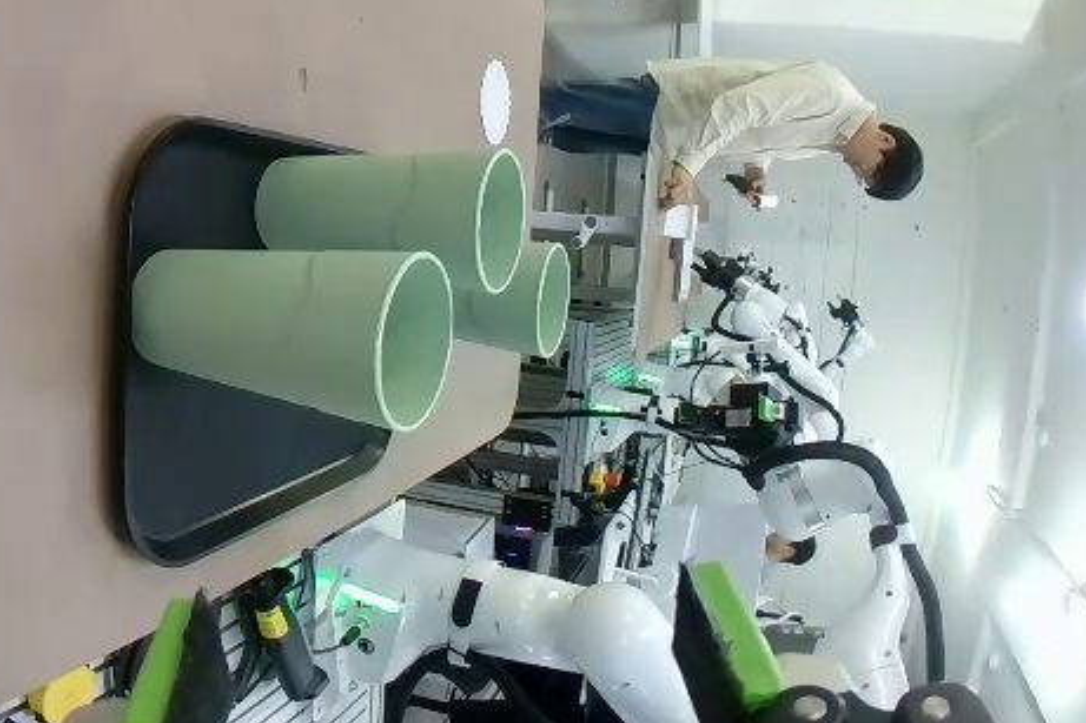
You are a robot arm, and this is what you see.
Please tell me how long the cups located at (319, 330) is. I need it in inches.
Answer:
It measures roughly 7 in.
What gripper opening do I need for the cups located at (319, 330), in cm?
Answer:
I'd put it at 7 cm.
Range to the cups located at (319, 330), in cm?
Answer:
It's 38 cm away.
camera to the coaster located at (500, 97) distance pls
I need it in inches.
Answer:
38 in or so.
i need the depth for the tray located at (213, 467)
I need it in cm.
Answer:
Maybe 52 cm.
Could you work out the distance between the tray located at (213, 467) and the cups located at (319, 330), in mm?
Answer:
approx 198 mm
